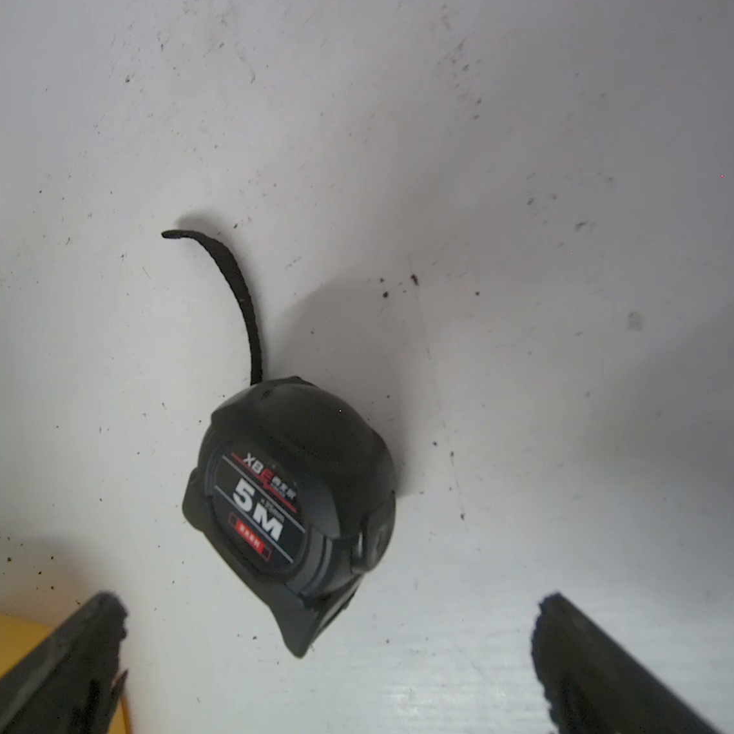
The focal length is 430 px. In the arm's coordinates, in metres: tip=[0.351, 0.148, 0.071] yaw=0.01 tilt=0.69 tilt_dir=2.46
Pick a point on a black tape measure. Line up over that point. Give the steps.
Black tape measure: at (291, 490)
Where the gripper would land: (423, 520)
Gap right in the image ~ -0.026 m
Gap up in the image ~ 0.015 m
Image right, in the arm's axes = (cos(yaw), sin(yaw)) = (cos(0.01), sin(0.01)) = (1.000, 0.010)
Image up, in the arm's axes = (-sin(yaw), cos(yaw)) = (-0.010, 1.000)
Move = gap right * image right + gap up * image up = -0.026 * (1.000, 0.010) + 0.015 * (-0.010, 1.000) = (-0.026, 0.015) m
New position = tip + move = (0.351, 0.148) + (-0.026, 0.015) = (0.325, 0.163) m
Distance to move = sqrt((-0.026)**2 + 0.015**2) = 0.030 m
Lined up before the move (within 0.02 m)? 0.030 >= 0.02, so no
